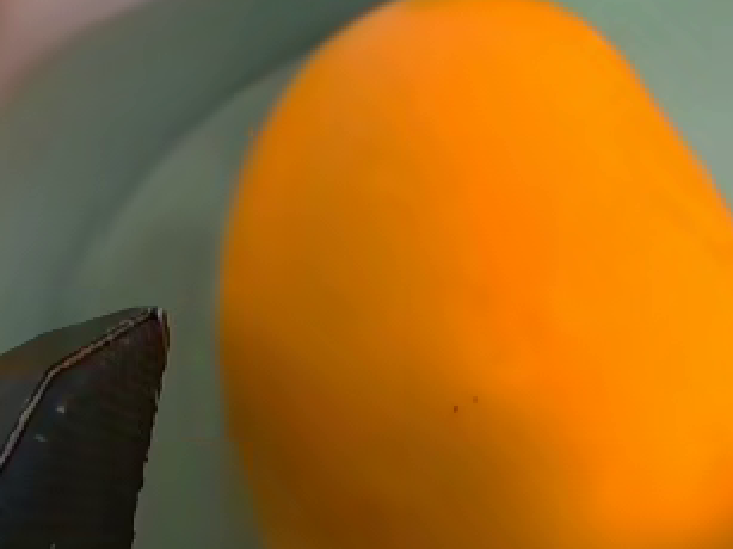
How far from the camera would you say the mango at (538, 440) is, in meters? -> I'd estimate 0.08 meters.
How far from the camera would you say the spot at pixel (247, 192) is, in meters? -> I'd estimate 0.10 meters.
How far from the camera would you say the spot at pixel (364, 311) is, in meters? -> I'd estimate 0.08 meters.
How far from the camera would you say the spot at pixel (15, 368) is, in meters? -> I'd estimate 0.08 meters.
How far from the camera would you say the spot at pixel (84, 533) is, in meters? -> I'd estimate 0.08 meters.
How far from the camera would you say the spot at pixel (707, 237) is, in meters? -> I'd estimate 0.09 meters.
